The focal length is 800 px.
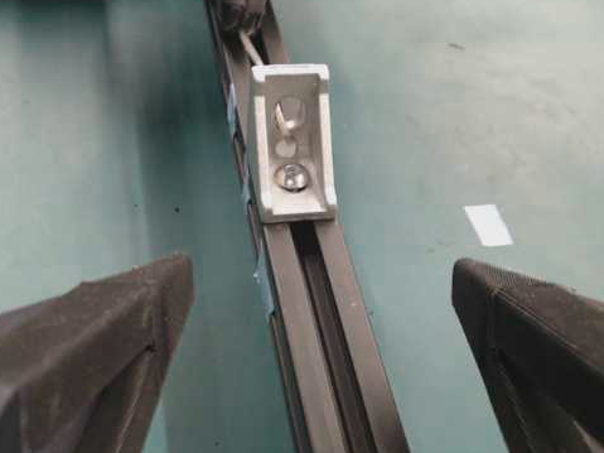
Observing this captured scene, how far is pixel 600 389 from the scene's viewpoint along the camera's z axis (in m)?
0.10

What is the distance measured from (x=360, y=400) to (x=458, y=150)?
5.34 inches

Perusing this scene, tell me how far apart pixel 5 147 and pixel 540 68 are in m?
0.20

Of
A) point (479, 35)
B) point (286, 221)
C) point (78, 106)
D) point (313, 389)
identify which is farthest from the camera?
point (479, 35)

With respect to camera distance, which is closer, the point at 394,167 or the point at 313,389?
the point at 313,389

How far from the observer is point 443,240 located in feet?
0.81

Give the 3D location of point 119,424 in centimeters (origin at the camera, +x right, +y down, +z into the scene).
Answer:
(-3.0, 3.2, 12.9)

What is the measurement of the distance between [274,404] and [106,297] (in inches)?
3.19

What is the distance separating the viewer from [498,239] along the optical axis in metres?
0.25

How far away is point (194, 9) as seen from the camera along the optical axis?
0.32m

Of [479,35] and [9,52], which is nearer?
[9,52]

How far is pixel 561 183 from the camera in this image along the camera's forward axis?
26.9cm

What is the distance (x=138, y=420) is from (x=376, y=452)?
0.161 feet

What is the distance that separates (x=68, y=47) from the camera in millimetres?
299

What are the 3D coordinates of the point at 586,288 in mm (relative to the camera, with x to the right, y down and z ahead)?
(85, 18, 238)

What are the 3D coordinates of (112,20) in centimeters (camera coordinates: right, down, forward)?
(-7.3, -8.0, 31.3)

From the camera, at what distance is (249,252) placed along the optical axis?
0.775 feet

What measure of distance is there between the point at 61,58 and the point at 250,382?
154mm

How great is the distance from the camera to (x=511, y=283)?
5.49 inches

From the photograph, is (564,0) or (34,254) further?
(564,0)

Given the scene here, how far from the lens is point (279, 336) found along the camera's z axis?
183 mm

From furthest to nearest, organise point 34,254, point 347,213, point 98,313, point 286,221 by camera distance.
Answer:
point 347,213 → point 34,254 → point 286,221 → point 98,313

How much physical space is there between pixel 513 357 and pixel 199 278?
116 millimetres
